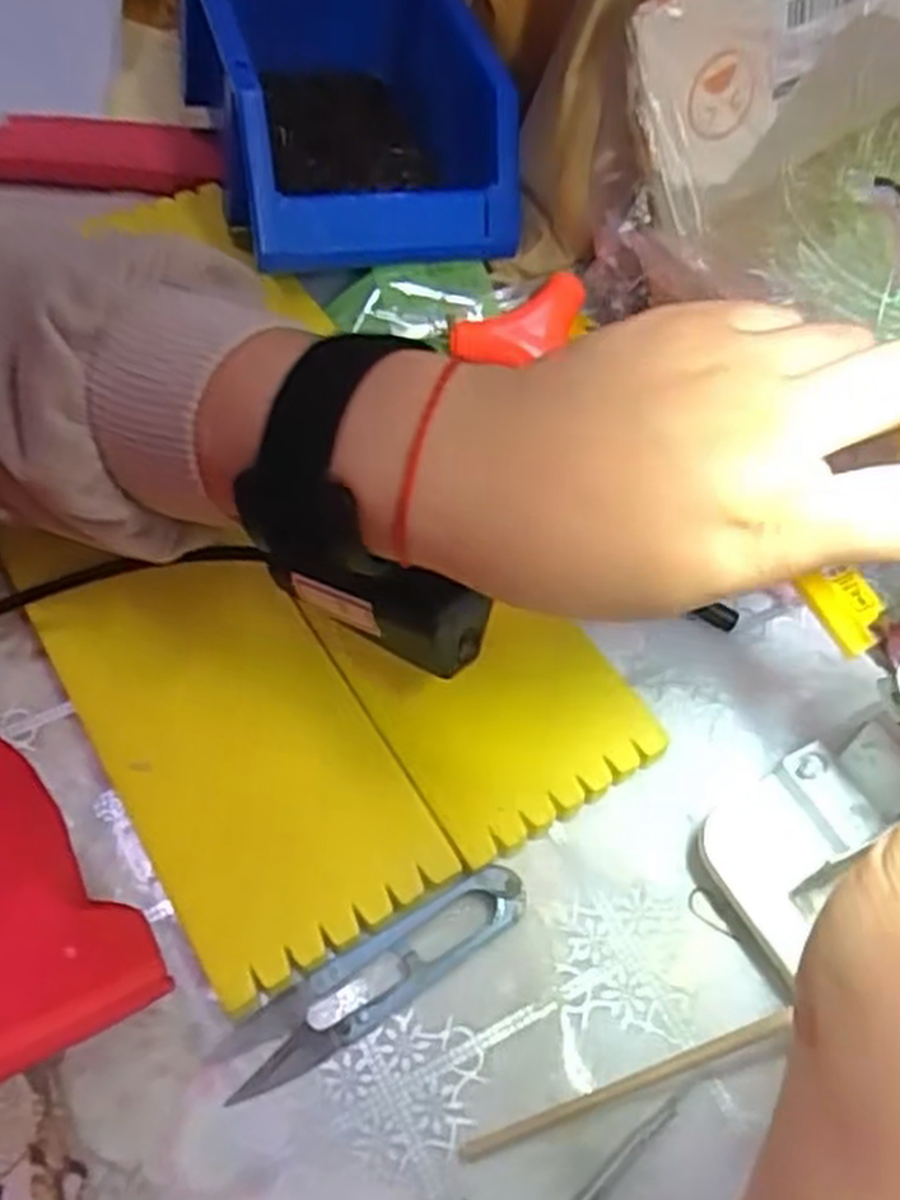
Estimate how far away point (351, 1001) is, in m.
0.295
